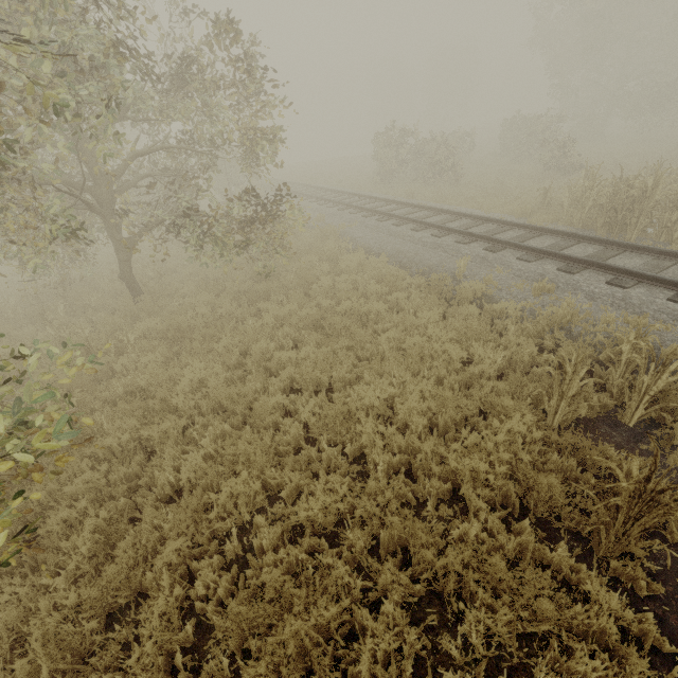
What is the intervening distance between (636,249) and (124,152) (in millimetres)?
27729

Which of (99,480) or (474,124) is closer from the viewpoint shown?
(99,480)

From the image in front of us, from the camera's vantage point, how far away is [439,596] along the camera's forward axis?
3.41 m

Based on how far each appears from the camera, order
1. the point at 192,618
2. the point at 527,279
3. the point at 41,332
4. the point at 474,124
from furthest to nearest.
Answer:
the point at 474,124 > the point at 41,332 > the point at 527,279 > the point at 192,618

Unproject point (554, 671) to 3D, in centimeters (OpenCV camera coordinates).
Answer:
(181, 279, 285)

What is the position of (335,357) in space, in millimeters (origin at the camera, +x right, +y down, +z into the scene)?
(-72, 360, 6578)

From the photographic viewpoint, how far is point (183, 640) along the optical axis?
3.23 m

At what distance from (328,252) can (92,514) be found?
30.8 ft

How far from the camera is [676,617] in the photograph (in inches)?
122

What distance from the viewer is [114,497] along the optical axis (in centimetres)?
462

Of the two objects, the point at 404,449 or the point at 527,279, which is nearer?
the point at 404,449

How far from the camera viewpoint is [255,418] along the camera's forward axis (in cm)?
557

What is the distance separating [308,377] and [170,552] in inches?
117

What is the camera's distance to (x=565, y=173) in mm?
17469

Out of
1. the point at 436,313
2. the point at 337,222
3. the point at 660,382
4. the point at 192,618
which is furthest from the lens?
the point at 337,222

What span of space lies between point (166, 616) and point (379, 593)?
6.62 ft

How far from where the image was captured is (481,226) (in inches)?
440

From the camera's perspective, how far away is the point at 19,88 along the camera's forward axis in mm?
4324

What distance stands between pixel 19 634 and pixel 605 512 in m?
6.00

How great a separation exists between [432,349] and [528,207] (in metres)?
8.99

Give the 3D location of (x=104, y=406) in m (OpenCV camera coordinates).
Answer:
(-4.30, 1.23, 6.21)

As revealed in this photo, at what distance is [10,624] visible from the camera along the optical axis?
3418 mm

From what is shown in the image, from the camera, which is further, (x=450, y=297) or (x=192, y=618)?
(x=450, y=297)
